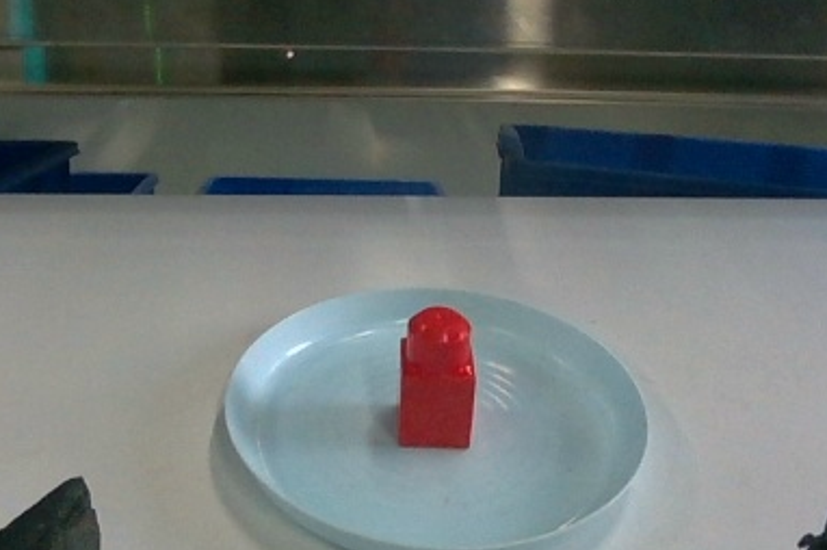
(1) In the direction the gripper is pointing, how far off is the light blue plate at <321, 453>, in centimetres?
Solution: 21.2
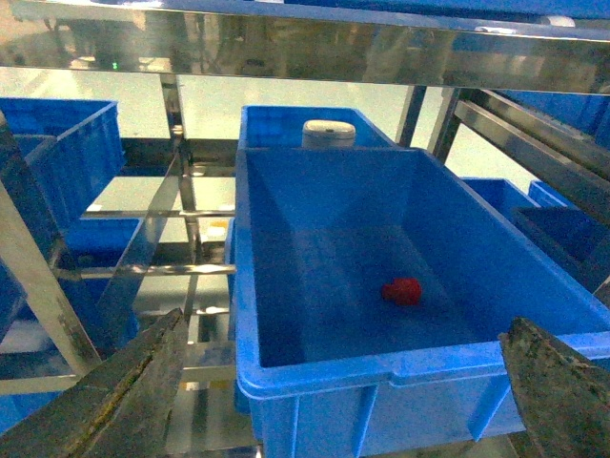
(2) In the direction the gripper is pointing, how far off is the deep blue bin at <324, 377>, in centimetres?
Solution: 11.5
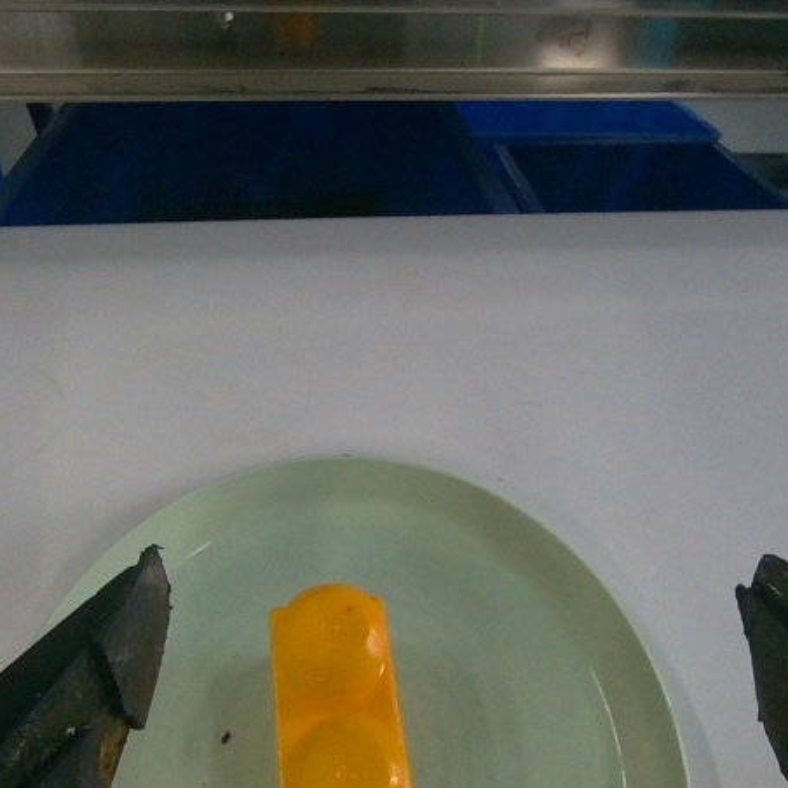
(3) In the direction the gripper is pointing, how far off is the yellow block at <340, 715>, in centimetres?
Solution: 2.8
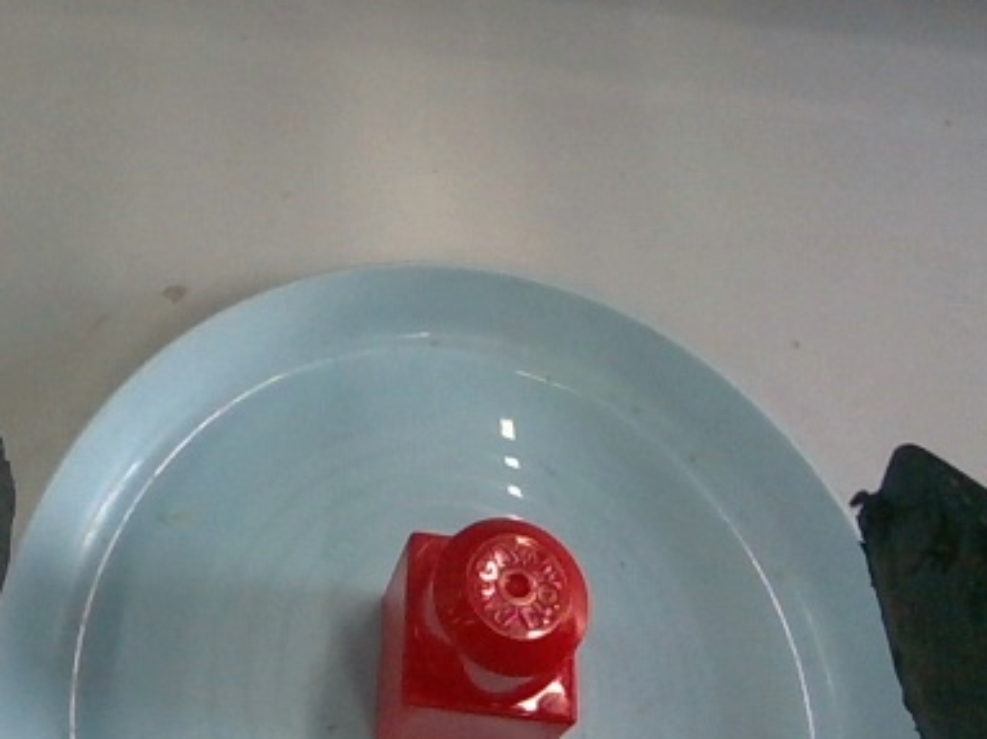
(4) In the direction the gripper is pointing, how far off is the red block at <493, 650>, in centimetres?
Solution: 3.2
